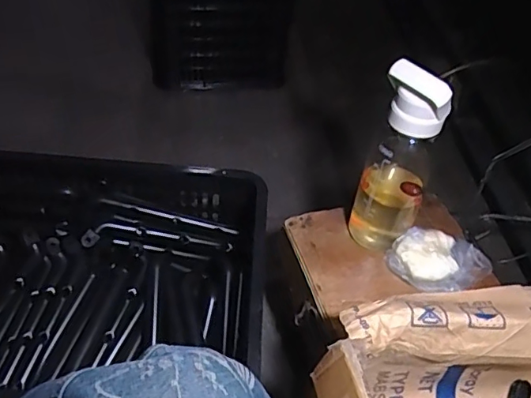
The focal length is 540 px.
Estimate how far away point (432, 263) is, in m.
0.73
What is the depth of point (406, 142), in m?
0.68
